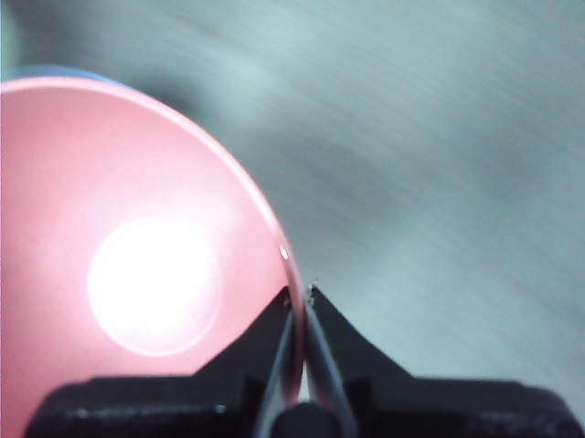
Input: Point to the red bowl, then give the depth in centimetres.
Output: column 138, row 275, 18.9 centimetres
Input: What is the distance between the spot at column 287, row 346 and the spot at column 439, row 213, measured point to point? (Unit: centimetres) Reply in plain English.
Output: Best guess: 26.9 centimetres.
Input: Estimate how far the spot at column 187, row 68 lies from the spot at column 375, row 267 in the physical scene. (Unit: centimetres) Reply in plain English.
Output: Roughly 22.3 centimetres.
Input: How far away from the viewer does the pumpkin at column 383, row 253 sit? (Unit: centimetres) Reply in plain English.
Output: I can't find the pumpkin in this picture.
